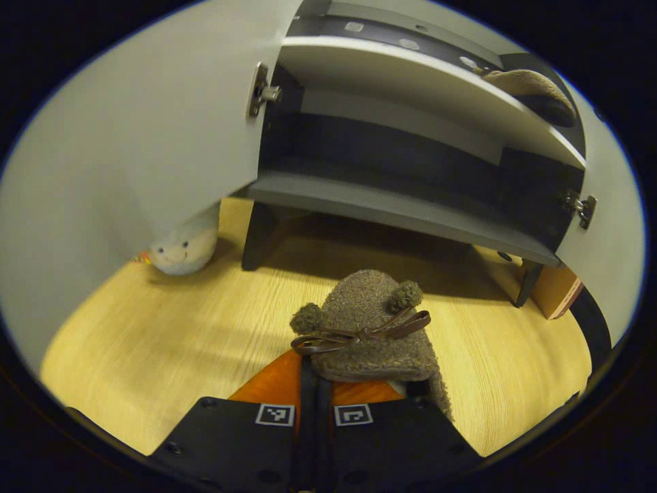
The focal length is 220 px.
From the camera, how far is the point at (354,389), in cm? Answer: 8.8 centimeters.
Identify whichever of the point at (202,376) and the point at (135,279) lies farther from the camera. Answer: The point at (135,279).
Is the point at (254,127) nearer to the point the photo was taken from than the point at (426,249)? Yes or no? Answer: Yes.
